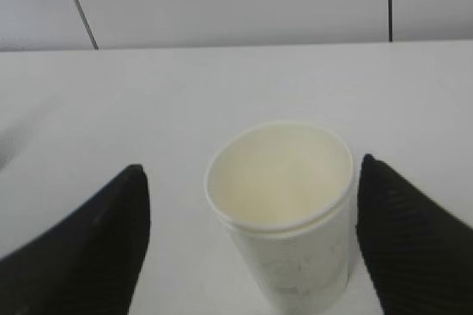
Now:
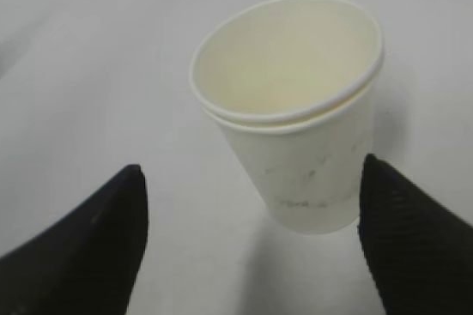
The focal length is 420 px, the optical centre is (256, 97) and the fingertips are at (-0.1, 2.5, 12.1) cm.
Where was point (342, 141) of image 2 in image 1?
[323, 241]
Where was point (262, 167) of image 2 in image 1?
[260, 262]
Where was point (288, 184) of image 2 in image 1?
[280, 275]
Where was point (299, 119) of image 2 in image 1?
[291, 229]
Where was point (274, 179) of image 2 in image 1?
[269, 272]
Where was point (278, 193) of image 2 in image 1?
[272, 282]
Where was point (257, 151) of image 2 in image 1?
[257, 250]
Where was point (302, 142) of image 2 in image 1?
[293, 243]
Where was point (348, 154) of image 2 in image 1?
[328, 253]
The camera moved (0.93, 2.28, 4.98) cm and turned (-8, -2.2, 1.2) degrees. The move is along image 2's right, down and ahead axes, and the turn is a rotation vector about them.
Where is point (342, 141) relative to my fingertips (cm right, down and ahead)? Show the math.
In image 1: (323, 241)
Lens distortion: small
With the camera's turn undone = (323, 241) rotated by (8, 2.2, -1.2) degrees = (339, 177)
Disparity in y = 177 - 141 = 36 px
Pixels from centre = 177 - 97 = 80 px
Depth = (focal length * move down - pixels from centre * move ahead) / disparity = (420 * 2.28 - 80 * 4.98) / 36 = (957.6 - 398.4) / 36 = 559.2 / 36 = 15.5 cm
Right of the camera = (x - centre x) * depth / focal length = (342 - 256) * 15.5 / 420 = 3.2 cm
Down from the camera = (y - centre y) * depth / focal length = (141 - 97) * 15.5 / 420 = 1.6 cm
Offset = (right, down, depth) - fingertips = (3.2, 1.6, 15.5) - (-0.1, 2.5, 12.1) = (3.3, -0.9, 3.4) cm
Would the fingertips close on that exact spot? no
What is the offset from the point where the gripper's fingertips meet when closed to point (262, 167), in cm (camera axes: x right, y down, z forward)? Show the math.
In image 1: (260, 262)
Lens distortion: small
With the camera's turn undone = (260, 262) rotated by (8, 2.2, -1.2) degrees = (278, 197)
Disparity in y = 197 - 167 = 30 px
Pixels from centre = 197 - 97 = 100 px
Depth = (focal length * move down - pixels from centre * move ahead) / disparity = (420 * 2.28 - 100 * 4.98) / 30 = (957.6 - 498) / 30 = 459.6 / 30 = 15.3 cm
Right of the camera = (x - centre x) * depth / focal length = (262 - 256) * 15.3 / 420 = 0.2 cm
Down from the camera = (y - centre y) * depth / focal length = (167 - 97) * 15.3 / 420 = 2.5 cm
Offset = (right, down, depth) - fingertips = (0.2, 2.5, 15.3) - (-0.1, 2.5, 12.1) = (0.3, 0.0, 3.2) cm
Would the fingertips close on that exact spot? no
